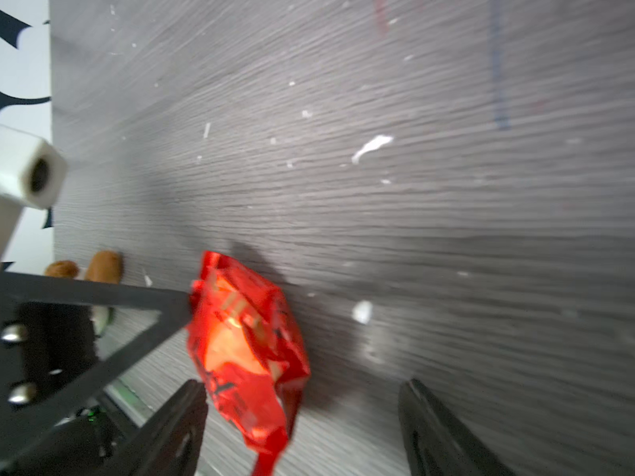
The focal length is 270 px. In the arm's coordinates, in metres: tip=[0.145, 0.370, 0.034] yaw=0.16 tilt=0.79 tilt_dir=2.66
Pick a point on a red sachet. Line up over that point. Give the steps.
Red sachet: pixel (246, 341)
Going straight down, the gripper lands at: (343, 369)
Gap right in the image ≈ -0.024 m
Gap up in the image ≈ 0.014 m
Image right, in the arm's axes = (cos(yaw), sin(yaw)) = (cos(0.16), sin(0.16)) = (0.987, 0.159)
Image up, in the arm's axes = (-sin(yaw), cos(yaw)) = (-0.159, 0.987)
Move = gap right × image right + gap up × image up = -0.024 × (0.987, 0.159) + 0.014 × (-0.159, 0.987) = (-0.026, 0.010) m
Target = tip + move = (0.145, 0.370) + (-0.026, 0.010) = (0.119, 0.380) m
Distance to move = √((-0.026)² + 0.010²) = 0.028 m
Lined up already (within 0.02 m)? 0.028 ≥ 0.02, so no
